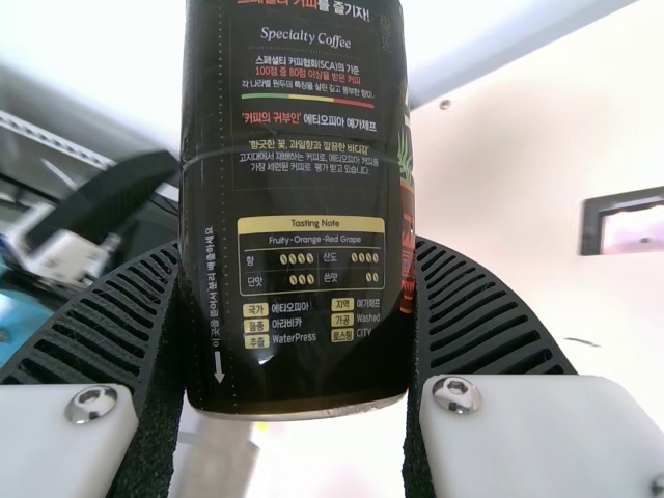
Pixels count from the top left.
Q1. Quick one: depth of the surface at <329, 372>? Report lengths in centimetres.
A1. 8.5cm.

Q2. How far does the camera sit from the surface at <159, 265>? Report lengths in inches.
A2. 4.1in.

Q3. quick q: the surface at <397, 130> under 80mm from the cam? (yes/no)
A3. No.

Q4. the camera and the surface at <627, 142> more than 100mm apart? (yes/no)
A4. Yes.

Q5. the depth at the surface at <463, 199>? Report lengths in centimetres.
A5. 46.0cm.

